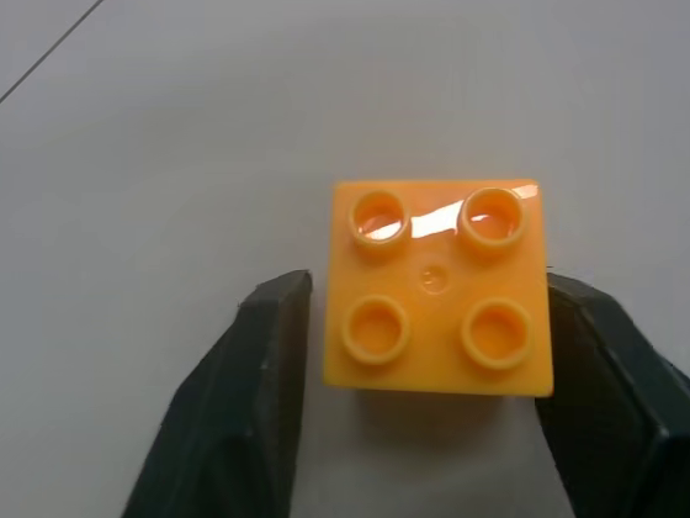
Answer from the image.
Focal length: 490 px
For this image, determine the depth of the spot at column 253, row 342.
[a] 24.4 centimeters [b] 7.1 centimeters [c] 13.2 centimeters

b

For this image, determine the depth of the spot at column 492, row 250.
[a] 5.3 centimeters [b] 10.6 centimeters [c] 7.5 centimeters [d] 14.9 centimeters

c

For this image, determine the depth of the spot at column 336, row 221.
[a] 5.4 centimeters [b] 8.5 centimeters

b

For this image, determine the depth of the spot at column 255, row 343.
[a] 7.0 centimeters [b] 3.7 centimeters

a

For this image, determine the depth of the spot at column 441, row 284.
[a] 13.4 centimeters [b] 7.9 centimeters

b

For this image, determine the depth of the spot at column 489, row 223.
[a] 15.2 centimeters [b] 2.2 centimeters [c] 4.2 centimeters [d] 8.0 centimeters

d

